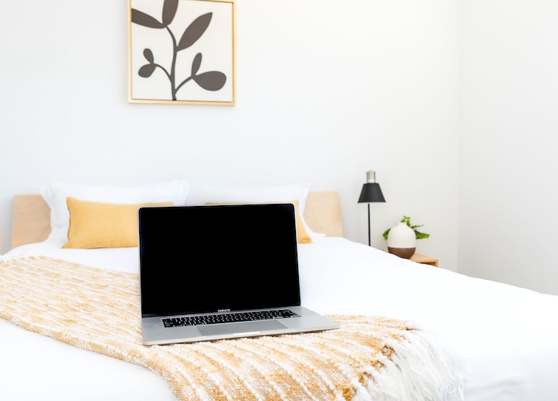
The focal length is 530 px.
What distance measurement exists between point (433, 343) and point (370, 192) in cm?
219

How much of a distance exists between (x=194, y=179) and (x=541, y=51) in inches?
85.3

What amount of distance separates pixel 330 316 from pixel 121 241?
1.58 meters

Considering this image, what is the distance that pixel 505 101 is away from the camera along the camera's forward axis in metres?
3.34

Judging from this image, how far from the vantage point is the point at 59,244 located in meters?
2.79

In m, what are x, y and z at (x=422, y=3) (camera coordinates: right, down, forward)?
(1.00, -1.38, 3.71)

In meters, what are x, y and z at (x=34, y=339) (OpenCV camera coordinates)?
(-0.57, 0.32, 1.24)

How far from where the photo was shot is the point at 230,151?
3369mm

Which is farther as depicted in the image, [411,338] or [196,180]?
[196,180]

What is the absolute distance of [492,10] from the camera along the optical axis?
3455mm

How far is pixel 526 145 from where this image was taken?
3.18m

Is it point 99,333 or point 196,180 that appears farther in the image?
point 196,180

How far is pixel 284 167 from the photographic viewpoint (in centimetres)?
346

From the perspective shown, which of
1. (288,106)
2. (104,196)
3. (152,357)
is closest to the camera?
(152,357)

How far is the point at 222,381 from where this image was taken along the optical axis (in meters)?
1.03

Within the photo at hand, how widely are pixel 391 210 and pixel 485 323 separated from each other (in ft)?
7.77

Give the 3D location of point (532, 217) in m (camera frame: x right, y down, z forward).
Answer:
(1.50, 0.10, 3.14)

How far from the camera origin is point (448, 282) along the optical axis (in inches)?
72.2

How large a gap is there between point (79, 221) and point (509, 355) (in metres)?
2.15

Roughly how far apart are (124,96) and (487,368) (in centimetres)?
265

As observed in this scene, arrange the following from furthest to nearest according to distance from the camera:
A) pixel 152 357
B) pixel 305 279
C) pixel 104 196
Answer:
pixel 104 196 → pixel 305 279 → pixel 152 357

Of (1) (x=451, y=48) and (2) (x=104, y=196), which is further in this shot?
(1) (x=451, y=48)

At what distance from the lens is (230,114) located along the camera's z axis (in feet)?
11.0
